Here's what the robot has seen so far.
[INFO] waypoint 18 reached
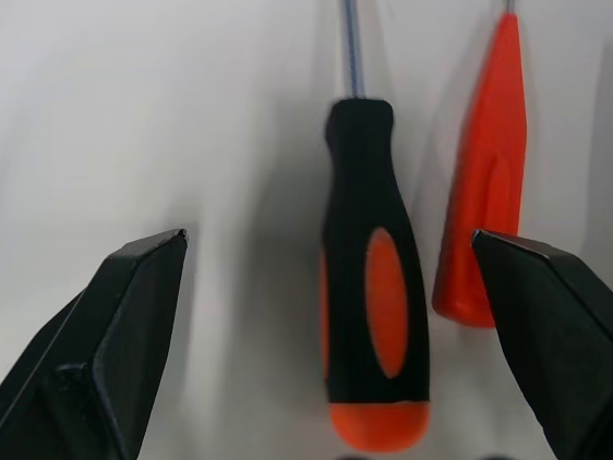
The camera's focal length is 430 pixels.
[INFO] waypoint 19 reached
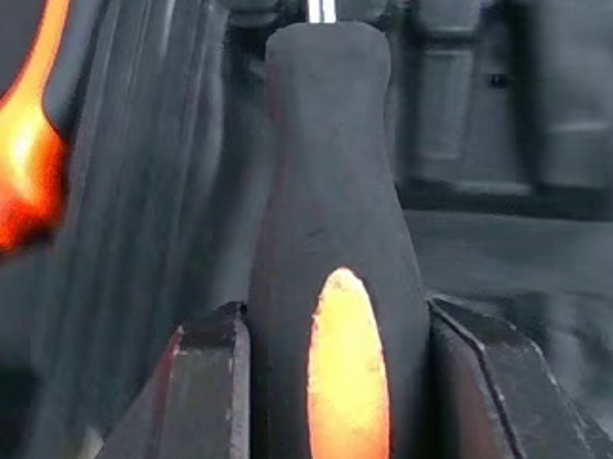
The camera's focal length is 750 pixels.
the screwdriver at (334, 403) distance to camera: 0.08 m
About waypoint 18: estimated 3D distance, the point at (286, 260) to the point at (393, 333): 0.03 m
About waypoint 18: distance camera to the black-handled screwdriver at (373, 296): 0.09 m
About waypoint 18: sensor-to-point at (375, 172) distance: 0.11 m
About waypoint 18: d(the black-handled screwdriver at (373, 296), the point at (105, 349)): 0.05 m
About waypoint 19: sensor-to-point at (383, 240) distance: 0.08 m
